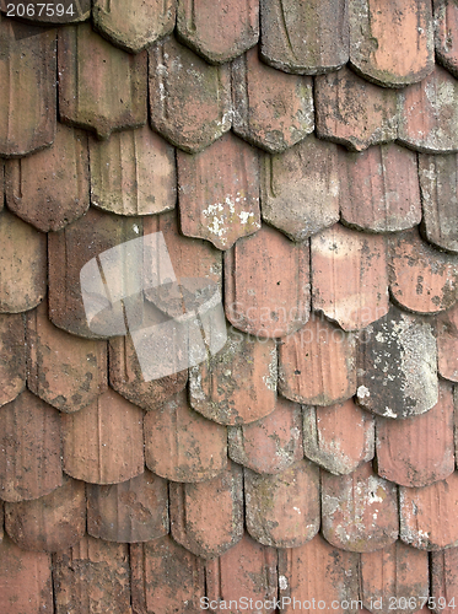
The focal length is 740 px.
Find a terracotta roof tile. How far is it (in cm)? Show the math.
Pixel: (220, 192)
Edge pixels: (215, 246), (226, 134)
Size in pixels = √((226 − 215)² + (246 − 134)²) = 113 px
True size ≈ 23.0 cm
Distance = focal length × true size ÷ size in pixels = 740 × 23.0 ÷ 113 = 150.6 cm
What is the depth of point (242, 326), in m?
1.55
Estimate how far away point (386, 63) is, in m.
1.54
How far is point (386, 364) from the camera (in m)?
1.60
